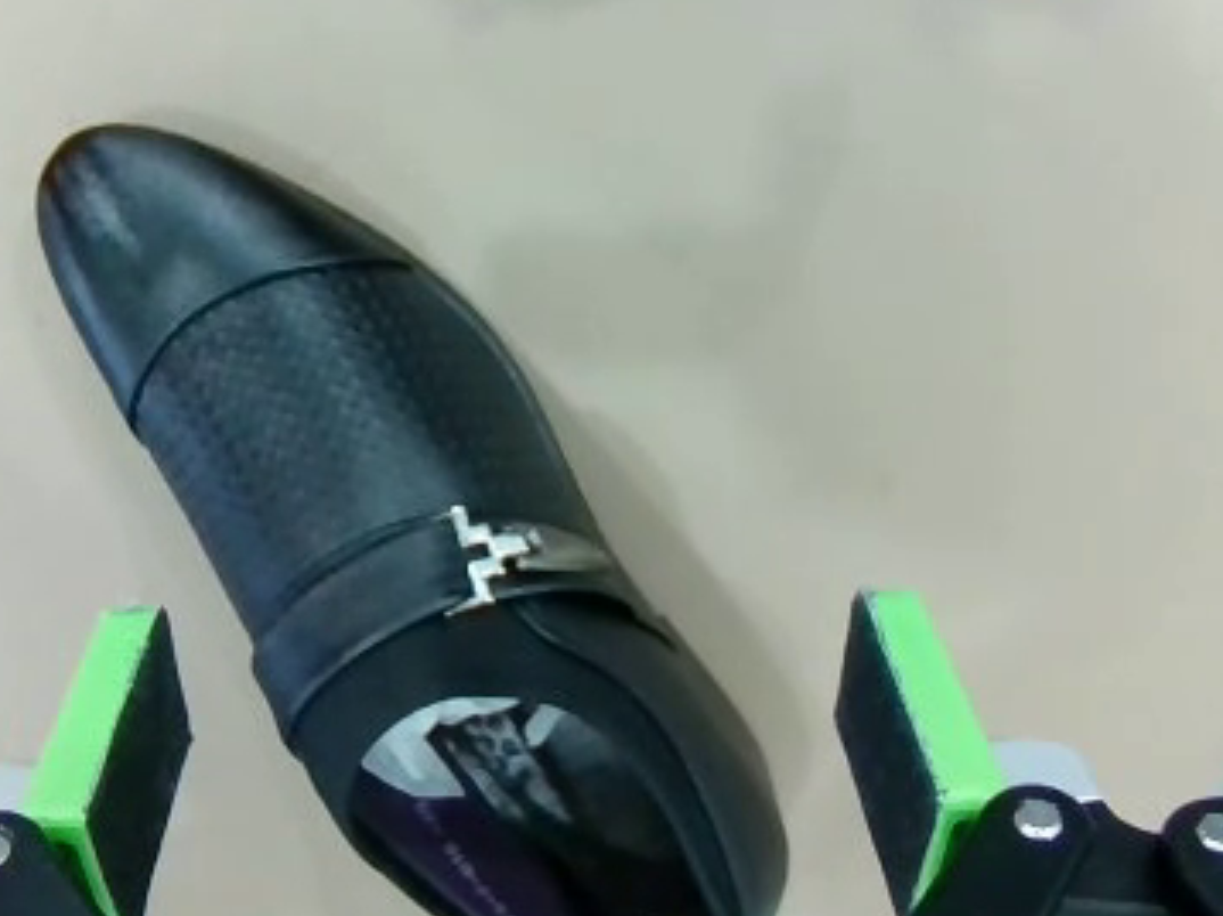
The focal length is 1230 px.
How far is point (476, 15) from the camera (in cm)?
32.5
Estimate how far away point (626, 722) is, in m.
0.260
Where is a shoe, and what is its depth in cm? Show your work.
Location: (315, 319)
Edge pixels: (254, 659), (564, 465)
Apparent size = sqrt((564 - 254)**2 + (659 - 465)**2) = 366 px
True size ~ 9.0 cm
Depth = focal length * true size / apparent size = 1230 * 9.0 / 366 = 30.2 cm
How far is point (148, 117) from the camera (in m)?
0.342
